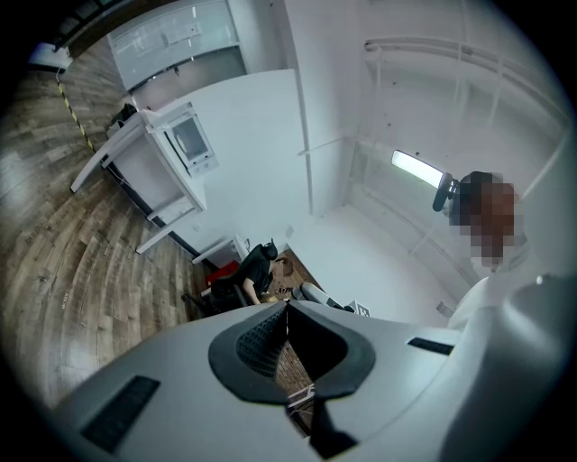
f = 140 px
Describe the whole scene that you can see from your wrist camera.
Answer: The view is a tilted, wide-angle look at a room with white walls and a wood-look floor, with a white surface and the dark gripper in the foreground. A person in dark clothing is in the background, and another person wearing headphones, with a pixelated face, is at the right. White furniture stands against the wall on the left.
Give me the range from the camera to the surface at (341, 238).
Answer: ~2.55 m
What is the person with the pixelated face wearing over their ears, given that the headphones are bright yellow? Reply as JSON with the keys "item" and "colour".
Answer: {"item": "headphones", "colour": "dark, not bright yellow"}
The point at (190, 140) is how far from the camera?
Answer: ~0.79 m
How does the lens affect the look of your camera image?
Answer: The image has a strong fisheye distortion with dark, rounded corners.
